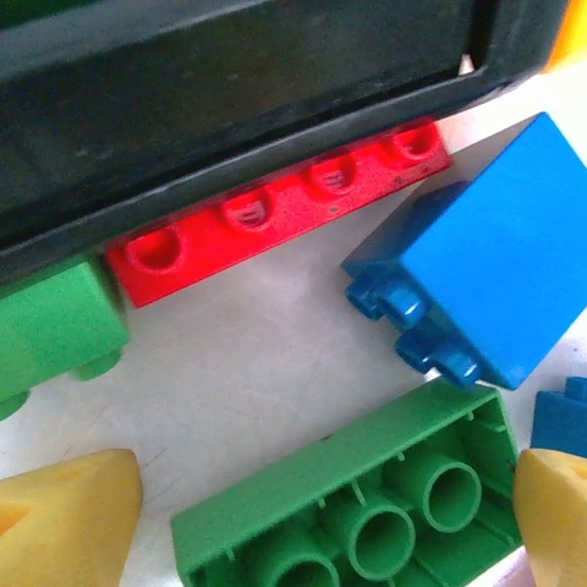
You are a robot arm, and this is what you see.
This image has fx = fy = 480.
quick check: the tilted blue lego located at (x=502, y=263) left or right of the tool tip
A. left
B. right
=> B
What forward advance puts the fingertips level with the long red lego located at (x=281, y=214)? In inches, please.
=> 0.4 in
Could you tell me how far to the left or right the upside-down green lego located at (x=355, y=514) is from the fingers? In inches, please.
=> 0.2 in to the right
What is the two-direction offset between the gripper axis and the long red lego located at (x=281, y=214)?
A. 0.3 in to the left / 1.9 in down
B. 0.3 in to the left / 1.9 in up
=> B
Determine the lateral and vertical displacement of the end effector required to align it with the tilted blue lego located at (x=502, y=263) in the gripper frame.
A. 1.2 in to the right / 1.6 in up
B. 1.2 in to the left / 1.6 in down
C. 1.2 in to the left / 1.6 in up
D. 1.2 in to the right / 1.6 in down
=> A
